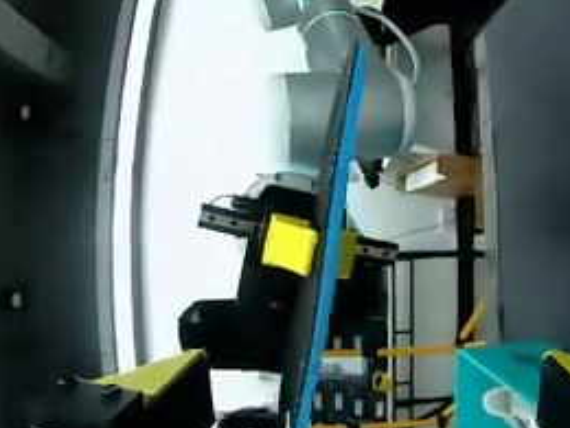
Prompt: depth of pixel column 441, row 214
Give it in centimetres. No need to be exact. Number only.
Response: 326

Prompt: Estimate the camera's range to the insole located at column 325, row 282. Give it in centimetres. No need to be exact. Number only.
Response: 18

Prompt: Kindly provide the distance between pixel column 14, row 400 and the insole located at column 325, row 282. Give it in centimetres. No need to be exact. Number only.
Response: 344

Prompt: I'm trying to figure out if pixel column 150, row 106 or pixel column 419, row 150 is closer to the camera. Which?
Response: pixel column 419, row 150

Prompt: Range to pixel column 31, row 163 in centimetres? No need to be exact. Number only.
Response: 311

